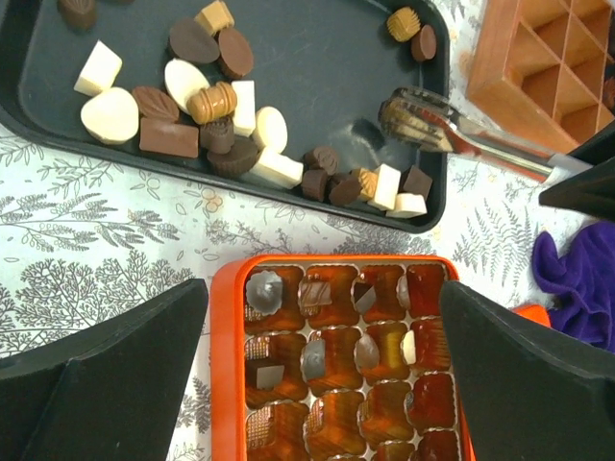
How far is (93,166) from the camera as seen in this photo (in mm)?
266

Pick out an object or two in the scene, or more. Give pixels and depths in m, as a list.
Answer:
- chocolate [209, 101]: 0.273 m
- black tray [324, 86]: 0.357 m
- wooden crate [535, 58]: 0.467 m
- purple cloth [612, 279]: 0.484 m
- orange box [222, 365]: 0.256 m

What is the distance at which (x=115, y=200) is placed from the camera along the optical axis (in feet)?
0.88

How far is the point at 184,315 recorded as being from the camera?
12.8cm

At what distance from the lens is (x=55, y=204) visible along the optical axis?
0.25m

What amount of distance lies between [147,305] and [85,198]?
0.18 metres

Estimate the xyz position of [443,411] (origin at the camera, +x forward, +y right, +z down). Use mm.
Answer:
(312, 106, 141)

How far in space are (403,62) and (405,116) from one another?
103mm

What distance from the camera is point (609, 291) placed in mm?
482

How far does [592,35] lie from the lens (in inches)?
21.26

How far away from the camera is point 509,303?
0.43 m

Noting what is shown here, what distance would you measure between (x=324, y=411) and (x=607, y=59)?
1.859ft

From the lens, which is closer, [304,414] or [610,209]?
[304,414]

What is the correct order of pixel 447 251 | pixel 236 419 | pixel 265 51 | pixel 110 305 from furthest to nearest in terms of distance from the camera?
pixel 447 251 > pixel 265 51 > pixel 110 305 > pixel 236 419

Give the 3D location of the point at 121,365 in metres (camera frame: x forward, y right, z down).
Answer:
(0.090, -0.040, 0.029)

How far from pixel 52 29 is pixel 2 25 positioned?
0.107 feet

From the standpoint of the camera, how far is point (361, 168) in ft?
1.14

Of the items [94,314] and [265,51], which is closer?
[94,314]
